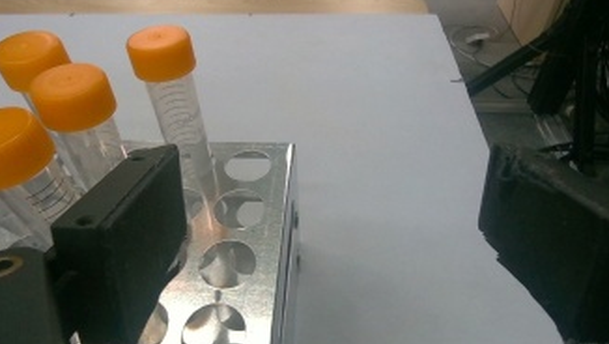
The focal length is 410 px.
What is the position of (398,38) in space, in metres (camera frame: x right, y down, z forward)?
(0.092, -0.130, 0.394)

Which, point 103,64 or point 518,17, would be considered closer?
point 103,64

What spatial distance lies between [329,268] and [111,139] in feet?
0.445

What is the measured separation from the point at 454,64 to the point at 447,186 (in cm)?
15.2

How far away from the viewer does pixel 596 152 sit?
1.242 meters

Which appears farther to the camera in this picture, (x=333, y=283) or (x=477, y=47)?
(x=477, y=47)

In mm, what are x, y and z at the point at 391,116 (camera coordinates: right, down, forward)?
(66, -42, 309)

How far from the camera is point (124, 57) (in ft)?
1.248

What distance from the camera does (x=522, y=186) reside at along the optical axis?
0.086 meters

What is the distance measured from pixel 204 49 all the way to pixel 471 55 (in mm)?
1606

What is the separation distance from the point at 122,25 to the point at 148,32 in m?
0.342

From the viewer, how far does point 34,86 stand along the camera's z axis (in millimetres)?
113

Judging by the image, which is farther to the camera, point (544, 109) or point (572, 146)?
point (544, 109)

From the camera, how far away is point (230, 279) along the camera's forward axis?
13.1 centimetres

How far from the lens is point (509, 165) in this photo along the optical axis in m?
0.090

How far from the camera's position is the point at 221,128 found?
11.95 inches

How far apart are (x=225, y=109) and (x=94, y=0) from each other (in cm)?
34.0

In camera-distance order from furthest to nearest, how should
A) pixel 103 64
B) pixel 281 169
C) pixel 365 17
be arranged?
pixel 365 17
pixel 103 64
pixel 281 169

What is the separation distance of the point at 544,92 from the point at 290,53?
4.349 feet

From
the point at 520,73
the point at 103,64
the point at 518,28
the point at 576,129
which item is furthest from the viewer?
the point at 518,28

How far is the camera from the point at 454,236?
0.231 metres

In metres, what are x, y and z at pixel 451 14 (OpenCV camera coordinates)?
(0.715, -0.770, 1.976)

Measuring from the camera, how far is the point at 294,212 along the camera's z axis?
7.25 inches
